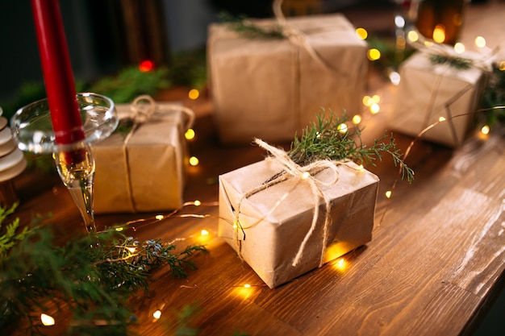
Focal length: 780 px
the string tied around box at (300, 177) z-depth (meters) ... 0.763
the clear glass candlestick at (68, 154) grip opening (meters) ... 0.089
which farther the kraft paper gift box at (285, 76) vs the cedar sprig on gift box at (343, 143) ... kraft paper gift box
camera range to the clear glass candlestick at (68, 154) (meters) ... 0.696
